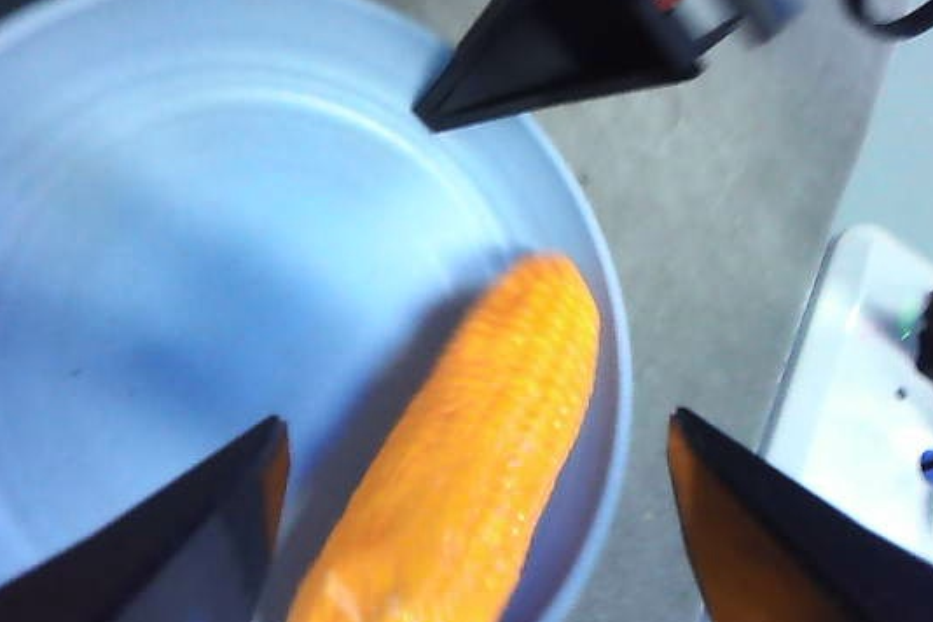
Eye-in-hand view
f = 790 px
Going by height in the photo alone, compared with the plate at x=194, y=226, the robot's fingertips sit lower.
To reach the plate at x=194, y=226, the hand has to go left.
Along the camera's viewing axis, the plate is 24.0 cm out.
